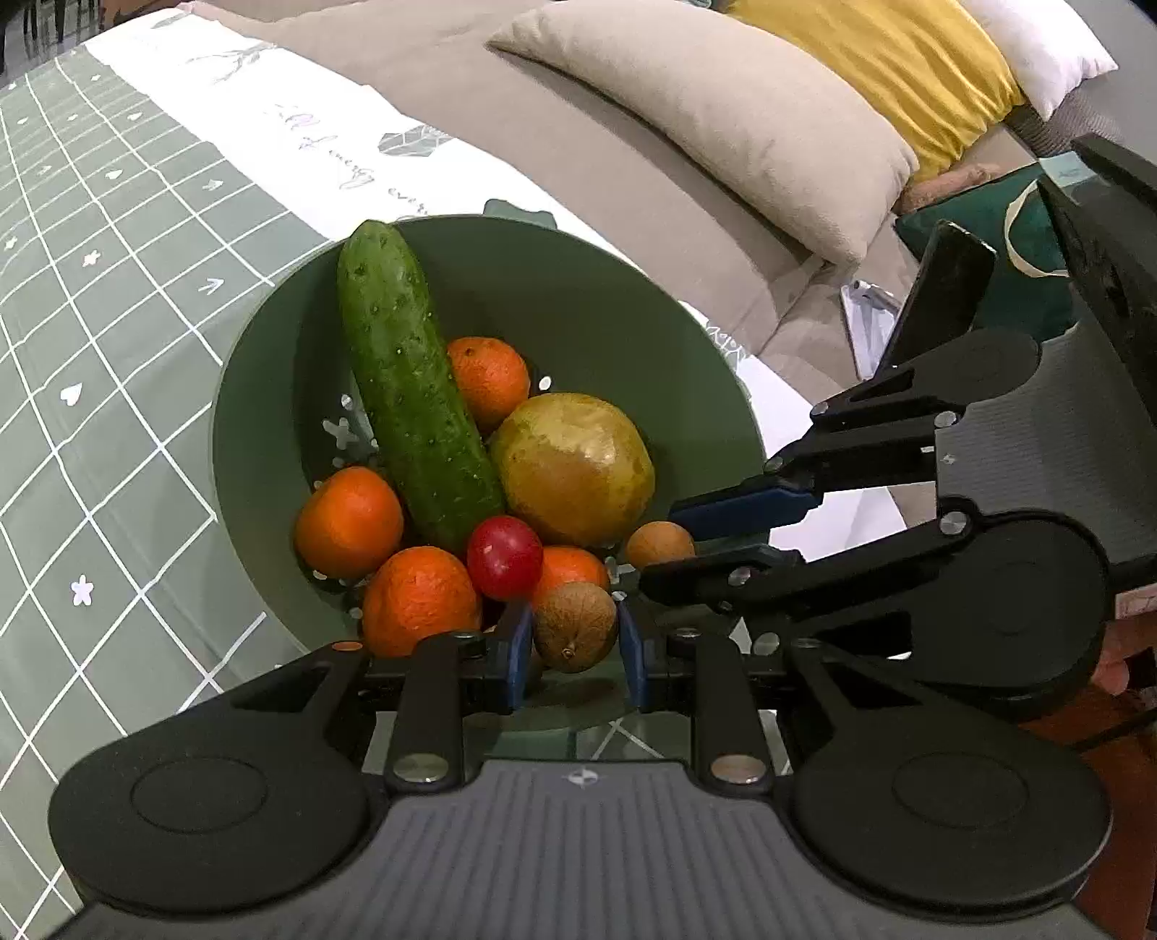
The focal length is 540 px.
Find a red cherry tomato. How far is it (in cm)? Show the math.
Position in the image: (505, 557)
Opposite edges: (466, 559), (543, 559)
Apparent span = 543 - 466 = 77 px
Actual span ≈ 2.7 cm
Depth = focal length × actual span / apparent span = 540 × 2.7 / 77 = 18.9 cm
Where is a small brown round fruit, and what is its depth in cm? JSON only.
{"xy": [575, 626], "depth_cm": 14.5}
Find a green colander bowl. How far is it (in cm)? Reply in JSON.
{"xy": [579, 312], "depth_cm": 23.8}
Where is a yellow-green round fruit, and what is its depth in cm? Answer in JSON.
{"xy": [575, 467], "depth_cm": 19.6}
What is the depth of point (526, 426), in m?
0.205
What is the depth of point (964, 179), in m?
0.541
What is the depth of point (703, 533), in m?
0.198
